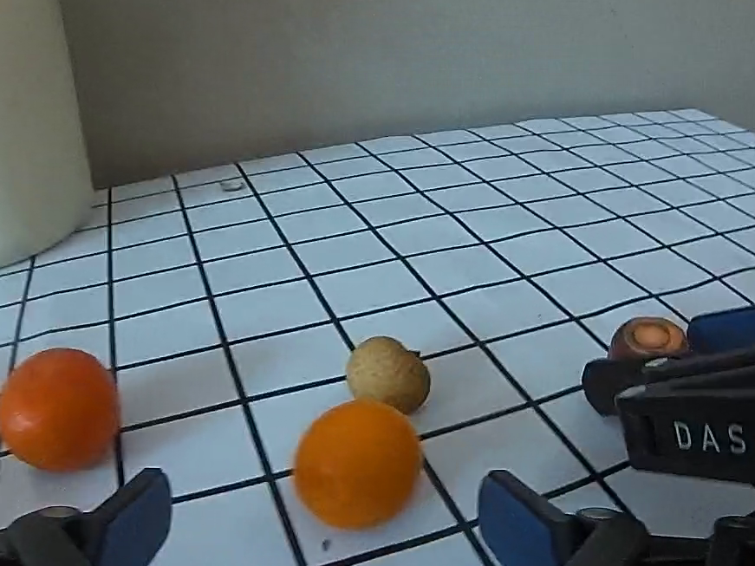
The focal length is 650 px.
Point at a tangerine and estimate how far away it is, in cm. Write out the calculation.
Pixel: (357, 463)
Endpoints: (335, 527), (377, 401)
Apparent size = sqrt((377 - 335)**2 + (527 - 401)**2) = 133 px
Physical size ~ 3.7 cm
Distance from the camera = focal length * physical size / apparent size = 650 * 3.7 / 133 = 18.1 cm
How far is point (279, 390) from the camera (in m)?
0.242
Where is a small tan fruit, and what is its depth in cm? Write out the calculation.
Pixel: (391, 374)
Endpoints: (348, 359), (430, 386)
Apparent size = sqrt((430 - 348)**2 + (386 - 359)**2) = 86 px
Physical size ~ 2.9 cm
Distance from the camera = focal length * physical size / apparent size = 650 * 2.9 / 86 = 21.9 cm
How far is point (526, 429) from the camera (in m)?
0.213
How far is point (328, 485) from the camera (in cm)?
16.7
